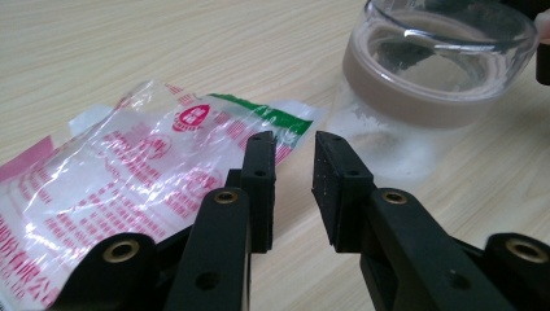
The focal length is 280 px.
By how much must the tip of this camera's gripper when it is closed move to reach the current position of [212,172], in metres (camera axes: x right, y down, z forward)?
(-0.047, 0.004, 0.052)

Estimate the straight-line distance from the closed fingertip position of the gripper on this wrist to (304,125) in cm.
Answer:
6.7

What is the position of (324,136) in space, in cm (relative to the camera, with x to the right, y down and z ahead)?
(2.0, -0.7, 10.9)

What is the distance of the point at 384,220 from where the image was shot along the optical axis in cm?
6.7

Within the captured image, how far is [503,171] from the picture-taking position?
0.213 m

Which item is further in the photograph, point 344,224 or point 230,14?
point 230,14

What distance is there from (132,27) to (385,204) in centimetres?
33.7

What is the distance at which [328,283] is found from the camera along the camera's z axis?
0.527 feet

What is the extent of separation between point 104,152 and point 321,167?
0.425ft

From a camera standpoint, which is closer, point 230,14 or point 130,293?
point 130,293

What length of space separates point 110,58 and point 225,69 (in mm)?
114

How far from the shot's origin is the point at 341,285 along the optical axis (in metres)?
0.160

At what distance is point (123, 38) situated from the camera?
296 millimetres

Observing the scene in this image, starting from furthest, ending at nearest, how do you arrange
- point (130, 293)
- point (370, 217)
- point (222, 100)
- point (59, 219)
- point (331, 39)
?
point (331, 39) → point (222, 100) → point (59, 219) → point (370, 217) → point (130, 293)

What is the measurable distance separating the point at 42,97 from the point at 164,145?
0.499 feet

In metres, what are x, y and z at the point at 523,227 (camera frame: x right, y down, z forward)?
(0.167, 0.049, 0.186)

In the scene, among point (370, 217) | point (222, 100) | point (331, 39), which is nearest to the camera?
point (370, 217)

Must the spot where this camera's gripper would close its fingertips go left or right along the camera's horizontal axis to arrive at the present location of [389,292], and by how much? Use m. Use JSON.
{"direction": "right", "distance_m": 0.017}

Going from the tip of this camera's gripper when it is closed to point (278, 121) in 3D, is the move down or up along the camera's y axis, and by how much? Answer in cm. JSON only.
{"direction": "up", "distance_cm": 2.8}

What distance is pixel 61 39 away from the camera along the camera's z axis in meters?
0.290

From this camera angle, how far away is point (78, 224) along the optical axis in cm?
13.7

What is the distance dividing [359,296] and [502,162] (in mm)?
162

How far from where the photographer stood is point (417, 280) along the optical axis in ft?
0.168

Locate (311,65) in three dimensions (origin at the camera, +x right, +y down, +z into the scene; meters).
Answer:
(0.038, -0.090, 0.281)

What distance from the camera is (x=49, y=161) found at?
0.504 feet

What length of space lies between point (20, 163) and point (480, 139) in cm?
33.5
